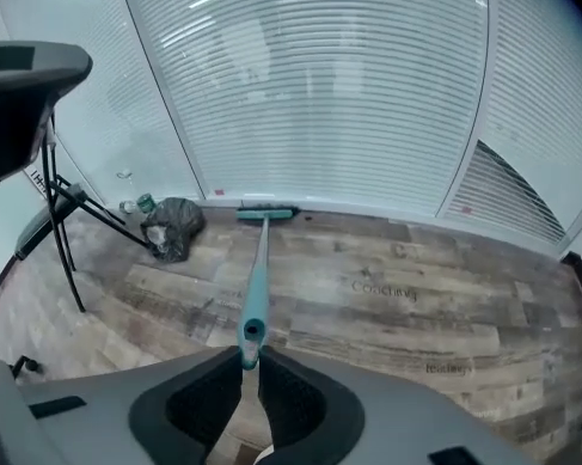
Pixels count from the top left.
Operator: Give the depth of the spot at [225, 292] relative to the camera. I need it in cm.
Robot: Approx. 56.4 centimeters
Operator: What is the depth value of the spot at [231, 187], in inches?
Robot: Approx. 34.4 inches
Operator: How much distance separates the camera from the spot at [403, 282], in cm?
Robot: Approx. 60.0 centimeters
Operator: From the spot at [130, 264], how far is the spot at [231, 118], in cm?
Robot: Approx. 82.7 centimeters
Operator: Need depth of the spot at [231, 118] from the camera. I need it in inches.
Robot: Approx. 25.1 inches
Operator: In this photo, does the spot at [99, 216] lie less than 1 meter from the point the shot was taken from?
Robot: Yep
